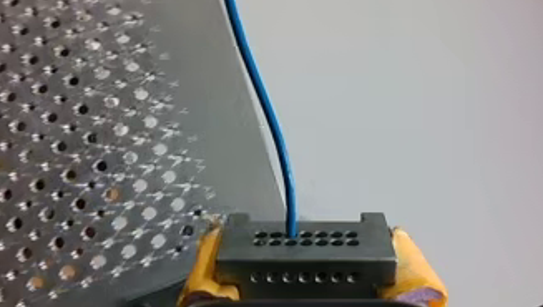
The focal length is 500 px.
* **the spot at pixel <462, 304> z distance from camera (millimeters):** 412
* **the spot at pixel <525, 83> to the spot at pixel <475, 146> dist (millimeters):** 75
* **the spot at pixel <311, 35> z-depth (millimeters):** 390
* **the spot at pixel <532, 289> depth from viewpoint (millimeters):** 425
